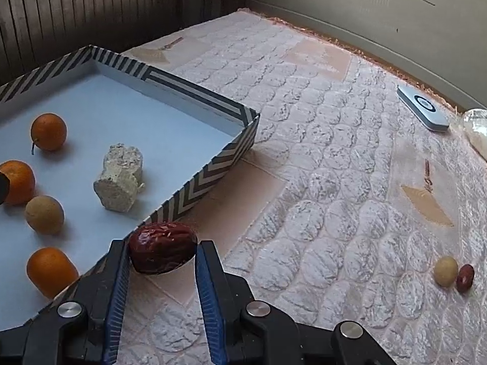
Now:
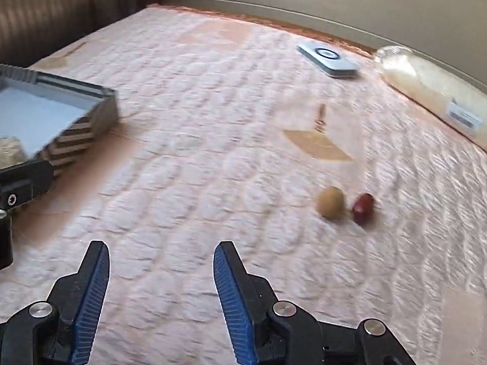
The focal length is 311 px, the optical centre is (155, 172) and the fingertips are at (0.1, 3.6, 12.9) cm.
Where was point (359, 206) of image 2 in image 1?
[464, 277]
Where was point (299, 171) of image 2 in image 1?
[418, 233]
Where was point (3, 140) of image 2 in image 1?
[117, 149]
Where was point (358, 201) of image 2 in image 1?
[464, 271]
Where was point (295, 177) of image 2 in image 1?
[416, 240]
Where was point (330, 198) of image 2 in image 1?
[450, 269]
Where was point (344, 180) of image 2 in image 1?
[449, 247]
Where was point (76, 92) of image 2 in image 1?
[204, 104]
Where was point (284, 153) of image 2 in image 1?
[405, 212]
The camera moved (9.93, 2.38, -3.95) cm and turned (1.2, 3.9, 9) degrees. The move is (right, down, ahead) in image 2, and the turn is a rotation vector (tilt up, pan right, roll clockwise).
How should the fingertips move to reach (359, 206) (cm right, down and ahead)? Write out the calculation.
In image 1: (464, 277)
Lens distortion: too large to triangulate
Estimated depth: about 20.2 cm
Right of the camera: about 15.7 cm
Down from the camera: about 2.6 cm
Offset = (right, down, depth) - fingertips = (15.7, 2.6, 20.2) - (0.1, 3.6, 12.9) = (15.6, -1.0, 7.3) cm
Is that point where the fingertips would close? no
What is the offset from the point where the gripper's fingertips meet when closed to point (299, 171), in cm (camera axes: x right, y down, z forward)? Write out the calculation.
In image 1: (418, 233)
Lens distortion: too large to triangulate
Estimated depth: about 25.1 cm
Right of the camera: about 12.5 cm
Down from the camera: about -0.1 cm
Offset = (right, down, depth) - fingertips = (12.5, -0.1, 25.1) - (0.1, 3.6, 12.9) = (12.4, -3.7, 12.2) cm
Is that point where the fingertips would close? no
